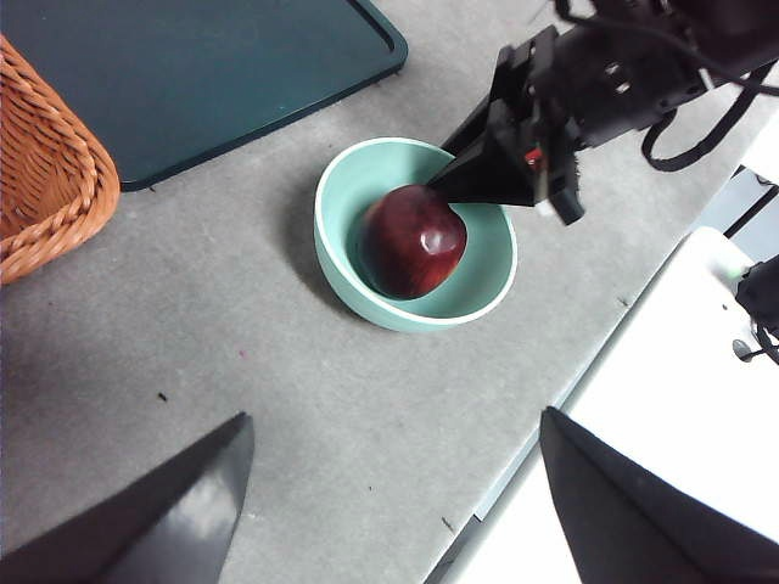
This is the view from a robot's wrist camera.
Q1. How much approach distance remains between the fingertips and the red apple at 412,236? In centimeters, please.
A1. 19.2 centimeters

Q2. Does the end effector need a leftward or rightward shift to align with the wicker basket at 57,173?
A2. Left

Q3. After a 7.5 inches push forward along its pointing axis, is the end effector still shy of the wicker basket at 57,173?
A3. Nope

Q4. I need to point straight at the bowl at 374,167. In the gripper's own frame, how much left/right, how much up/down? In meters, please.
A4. 0.016 meters left / 0.024 meters up

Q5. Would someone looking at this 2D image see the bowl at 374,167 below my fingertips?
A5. Nope

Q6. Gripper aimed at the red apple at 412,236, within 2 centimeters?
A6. Yep

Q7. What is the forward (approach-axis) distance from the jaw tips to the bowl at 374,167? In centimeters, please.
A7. 24.3 centimeters

